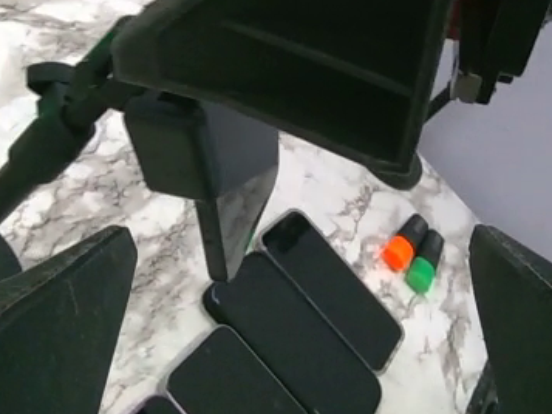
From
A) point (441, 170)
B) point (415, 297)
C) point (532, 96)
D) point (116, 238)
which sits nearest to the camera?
point (116, 238)

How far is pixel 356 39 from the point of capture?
0.130 m

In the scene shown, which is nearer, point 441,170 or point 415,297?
point 415,297

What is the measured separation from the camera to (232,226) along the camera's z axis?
0.224m

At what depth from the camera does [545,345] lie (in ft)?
0.317

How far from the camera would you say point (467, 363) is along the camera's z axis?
58.1cm

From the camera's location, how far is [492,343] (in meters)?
0.128

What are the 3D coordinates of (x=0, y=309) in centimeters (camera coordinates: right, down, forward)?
(-4.2, 1.6, 9.8)

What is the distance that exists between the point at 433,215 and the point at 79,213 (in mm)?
442

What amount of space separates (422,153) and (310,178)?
28.9 centimetres

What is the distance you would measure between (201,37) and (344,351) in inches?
14.51

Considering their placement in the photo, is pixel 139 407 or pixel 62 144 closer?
pixel 62 144

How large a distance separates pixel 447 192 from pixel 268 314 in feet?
1.364

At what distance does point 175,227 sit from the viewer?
462mm

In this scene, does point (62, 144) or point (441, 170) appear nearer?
point (62, 144)

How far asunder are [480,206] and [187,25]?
0.742 m

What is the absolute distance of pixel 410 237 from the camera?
0.629 m

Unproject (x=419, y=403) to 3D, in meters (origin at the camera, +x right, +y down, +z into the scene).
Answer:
(0.120, 0.163, 0.507)

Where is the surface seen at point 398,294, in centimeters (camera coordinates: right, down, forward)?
(11.7, 8.3, 58.0)

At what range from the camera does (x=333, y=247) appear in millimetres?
545

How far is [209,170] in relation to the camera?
0.602ft

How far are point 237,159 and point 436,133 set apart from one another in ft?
2.183

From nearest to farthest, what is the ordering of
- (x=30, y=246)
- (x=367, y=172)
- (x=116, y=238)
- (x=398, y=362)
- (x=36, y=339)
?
(x=36, y=339)
(x=116, y=238)
(x=30, y=246)
(x=398, y=362)
(x=367, y=172)
